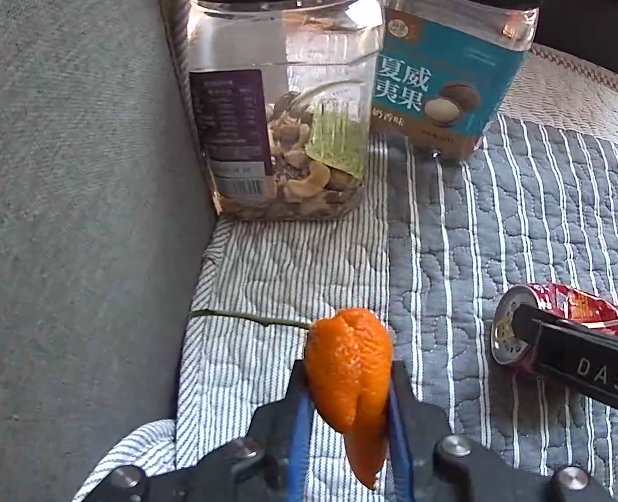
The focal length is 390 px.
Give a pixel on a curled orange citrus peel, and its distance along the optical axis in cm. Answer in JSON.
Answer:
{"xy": [349, 378], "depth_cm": 9.4}

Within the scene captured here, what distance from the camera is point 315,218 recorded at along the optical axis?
0.246 metres

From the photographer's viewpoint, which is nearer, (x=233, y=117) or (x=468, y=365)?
(x=233, y=117)

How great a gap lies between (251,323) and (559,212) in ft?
0.795

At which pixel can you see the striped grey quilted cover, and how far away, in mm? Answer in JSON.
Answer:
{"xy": [543, 206], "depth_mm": 261}

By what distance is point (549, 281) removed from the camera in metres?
0.238

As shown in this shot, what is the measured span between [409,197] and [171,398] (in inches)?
7.73

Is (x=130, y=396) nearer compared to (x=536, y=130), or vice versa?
(x=130, y=396)

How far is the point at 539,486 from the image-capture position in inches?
2.36

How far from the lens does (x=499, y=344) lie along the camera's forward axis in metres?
0.206

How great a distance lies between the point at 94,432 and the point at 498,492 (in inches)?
4.80

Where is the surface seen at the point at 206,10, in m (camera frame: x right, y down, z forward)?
(-0.045, -0.101, 0.138)

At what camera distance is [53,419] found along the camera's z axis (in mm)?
86

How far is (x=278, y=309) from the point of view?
22.5 cm

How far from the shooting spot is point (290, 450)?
7.6 cm

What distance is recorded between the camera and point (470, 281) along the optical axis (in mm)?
236

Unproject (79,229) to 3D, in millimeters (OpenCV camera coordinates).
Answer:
(-65, -7, 97)

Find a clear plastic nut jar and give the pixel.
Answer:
[282,86]

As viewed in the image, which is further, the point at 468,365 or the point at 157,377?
the point at 468,365

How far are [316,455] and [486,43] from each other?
0.242m

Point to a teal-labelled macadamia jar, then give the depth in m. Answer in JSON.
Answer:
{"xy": [454, 47], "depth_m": 0.187}
